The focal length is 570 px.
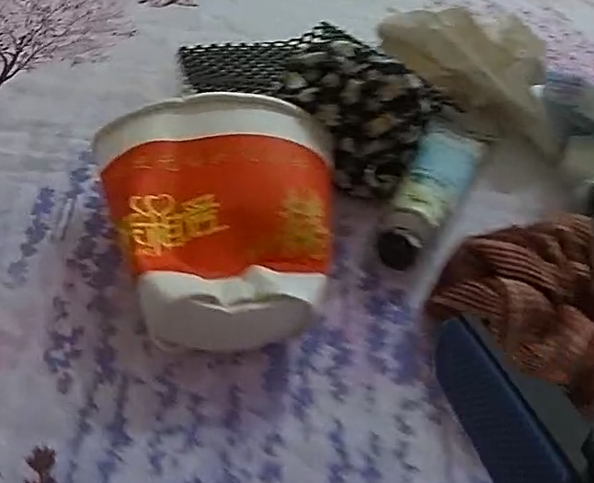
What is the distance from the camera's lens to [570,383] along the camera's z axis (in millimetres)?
170

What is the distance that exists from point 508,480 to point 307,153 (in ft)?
0.449

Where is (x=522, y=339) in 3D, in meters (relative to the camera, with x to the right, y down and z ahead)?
(0.074, 0.033, 0.173)

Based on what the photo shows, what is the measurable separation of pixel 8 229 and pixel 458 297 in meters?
0.168

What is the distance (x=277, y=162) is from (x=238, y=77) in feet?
0.372

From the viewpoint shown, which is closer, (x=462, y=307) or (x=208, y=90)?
(x=462, y=307)

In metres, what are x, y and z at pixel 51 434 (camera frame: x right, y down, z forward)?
(-0.071, 0.060, 0.152)

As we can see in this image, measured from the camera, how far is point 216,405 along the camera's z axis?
17.0cm

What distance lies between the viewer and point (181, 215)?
0.576ft

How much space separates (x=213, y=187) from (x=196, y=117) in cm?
3.0

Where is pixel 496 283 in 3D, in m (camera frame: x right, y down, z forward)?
(0.066, 0.015, 0.179)

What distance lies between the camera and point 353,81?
200 mm

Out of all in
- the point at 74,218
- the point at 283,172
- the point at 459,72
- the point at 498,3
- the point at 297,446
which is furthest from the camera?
the point at 498,3

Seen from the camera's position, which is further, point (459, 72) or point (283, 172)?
point (459, 72)

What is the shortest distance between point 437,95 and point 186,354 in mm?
182

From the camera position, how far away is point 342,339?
0.631 ft

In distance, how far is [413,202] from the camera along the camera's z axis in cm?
20.8

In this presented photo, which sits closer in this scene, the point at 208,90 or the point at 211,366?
the point at 211,366

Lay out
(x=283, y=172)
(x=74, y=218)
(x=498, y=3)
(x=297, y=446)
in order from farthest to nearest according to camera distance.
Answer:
(x=498, y=3) → (x=74, y=218) → (x=283, y=172) → (x=297, y=446)

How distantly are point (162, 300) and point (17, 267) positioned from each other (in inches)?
2.79

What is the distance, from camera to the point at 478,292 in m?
0.180

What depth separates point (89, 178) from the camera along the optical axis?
0.735 ft

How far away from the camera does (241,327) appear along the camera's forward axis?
0.545 feet
